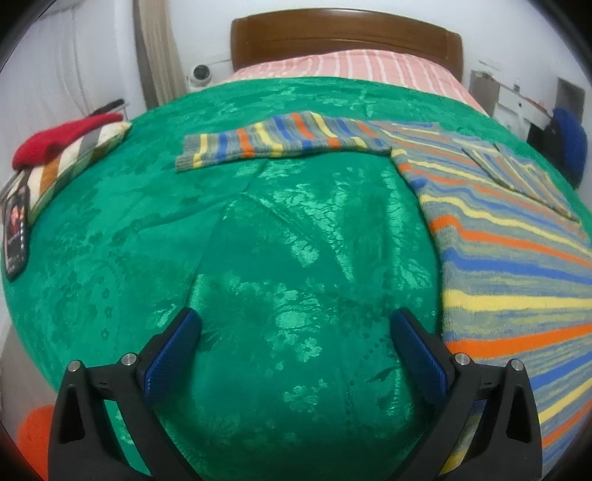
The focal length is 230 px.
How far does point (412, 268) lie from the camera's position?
11.6 cm

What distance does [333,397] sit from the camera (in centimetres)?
7.6

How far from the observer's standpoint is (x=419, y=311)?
0.098m

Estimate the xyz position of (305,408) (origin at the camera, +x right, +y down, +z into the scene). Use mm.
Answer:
(5, 64, 73)

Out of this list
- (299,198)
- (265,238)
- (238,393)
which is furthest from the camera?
(299,198)

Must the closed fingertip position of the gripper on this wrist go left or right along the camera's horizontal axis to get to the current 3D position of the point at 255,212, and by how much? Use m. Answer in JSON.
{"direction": "left", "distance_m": 0.025}

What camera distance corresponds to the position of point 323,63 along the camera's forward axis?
1.134 meters

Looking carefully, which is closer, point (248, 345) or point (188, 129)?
point (248, 345)

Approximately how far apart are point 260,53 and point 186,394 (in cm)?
198.0

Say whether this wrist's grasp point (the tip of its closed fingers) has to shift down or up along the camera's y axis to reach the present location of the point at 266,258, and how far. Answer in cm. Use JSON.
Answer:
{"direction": "up", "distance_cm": 2.7}

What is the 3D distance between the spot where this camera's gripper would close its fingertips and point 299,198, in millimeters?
77

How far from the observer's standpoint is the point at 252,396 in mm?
77

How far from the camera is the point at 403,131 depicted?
27.9 centimetres

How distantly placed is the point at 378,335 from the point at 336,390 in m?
0.031

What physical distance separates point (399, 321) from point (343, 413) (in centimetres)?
4.5

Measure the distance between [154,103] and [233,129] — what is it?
1995 millimetres

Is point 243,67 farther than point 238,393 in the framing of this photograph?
Yes

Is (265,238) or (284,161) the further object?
(284,161)

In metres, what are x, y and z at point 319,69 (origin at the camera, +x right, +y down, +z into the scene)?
(0.163, -1.101, 1.116)

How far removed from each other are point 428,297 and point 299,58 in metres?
1.738

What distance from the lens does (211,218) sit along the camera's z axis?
0.502 ft

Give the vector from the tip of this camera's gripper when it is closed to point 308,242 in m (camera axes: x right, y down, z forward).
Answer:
(0.009, -0.036, 0.003)

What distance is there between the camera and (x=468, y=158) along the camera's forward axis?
0.230 m

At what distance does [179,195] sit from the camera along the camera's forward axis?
0.586ft

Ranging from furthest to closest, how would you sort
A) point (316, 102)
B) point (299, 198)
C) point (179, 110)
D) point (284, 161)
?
point (179, 110), point (316, 102), point (284, 161), point (299, 198)

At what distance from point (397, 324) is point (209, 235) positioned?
0.120 meters

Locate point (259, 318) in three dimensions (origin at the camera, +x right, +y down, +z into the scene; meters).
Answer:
(-0.016, 0.034, 0.102)
